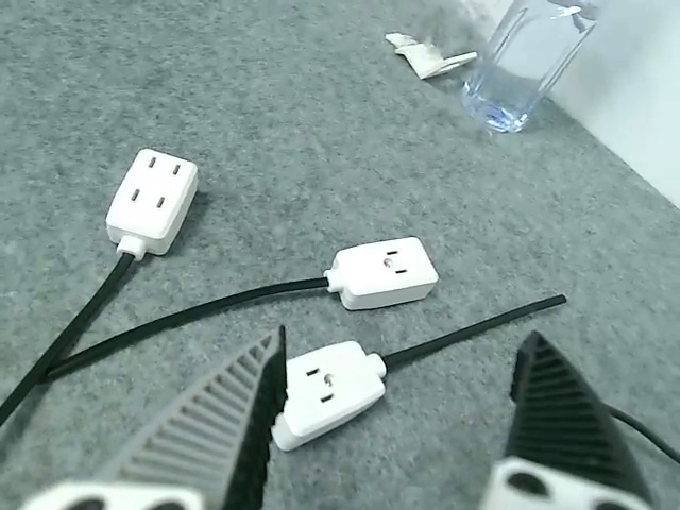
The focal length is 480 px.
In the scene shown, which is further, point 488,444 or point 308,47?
point 308,47

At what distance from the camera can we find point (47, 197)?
0.23 m

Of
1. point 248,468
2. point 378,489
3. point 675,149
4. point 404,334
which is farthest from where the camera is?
point 675,149

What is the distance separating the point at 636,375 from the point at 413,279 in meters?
0.14

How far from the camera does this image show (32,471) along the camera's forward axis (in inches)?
6.36

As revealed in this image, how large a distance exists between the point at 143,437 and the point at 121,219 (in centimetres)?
15.1

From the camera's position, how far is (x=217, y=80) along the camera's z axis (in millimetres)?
323

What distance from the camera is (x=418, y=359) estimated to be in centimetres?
23.4

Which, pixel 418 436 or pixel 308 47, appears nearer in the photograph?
pixel 418 436

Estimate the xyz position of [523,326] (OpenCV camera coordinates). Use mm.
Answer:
(103, 39, 267)

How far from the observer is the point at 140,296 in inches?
8.37

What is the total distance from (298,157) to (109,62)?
0.432ft

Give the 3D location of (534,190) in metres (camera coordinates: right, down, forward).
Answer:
(0.145, -0.048, 0.354)

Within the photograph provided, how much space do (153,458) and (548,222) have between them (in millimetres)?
316

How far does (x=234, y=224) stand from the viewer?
9.99 inches

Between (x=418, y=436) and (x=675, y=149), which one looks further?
(x=675, y=149)

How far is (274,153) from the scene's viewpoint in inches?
11.66

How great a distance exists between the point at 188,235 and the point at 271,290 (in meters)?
0.05

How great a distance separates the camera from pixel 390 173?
0.32m

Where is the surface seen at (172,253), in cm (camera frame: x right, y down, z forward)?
(-7.9, -0.1, 23.1)

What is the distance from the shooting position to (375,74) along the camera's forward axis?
0.39 m

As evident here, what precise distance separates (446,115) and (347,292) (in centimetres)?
21.6

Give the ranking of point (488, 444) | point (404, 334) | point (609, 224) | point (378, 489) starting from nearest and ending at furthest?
point (378, 489) → point (488, 444) → point (404, 334) → point (609, 224)
